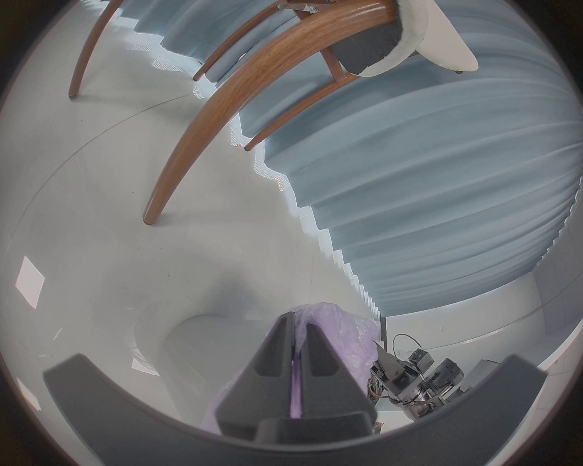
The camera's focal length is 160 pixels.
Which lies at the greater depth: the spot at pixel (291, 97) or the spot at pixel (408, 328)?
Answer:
The spot at pixel (408, 328) is deeper.
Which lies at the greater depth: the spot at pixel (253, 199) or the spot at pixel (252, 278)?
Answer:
The spot at pixel (253, 199) is deeper.
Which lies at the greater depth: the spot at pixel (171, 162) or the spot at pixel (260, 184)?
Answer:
The spot at pixel (260, 184) is deeper.
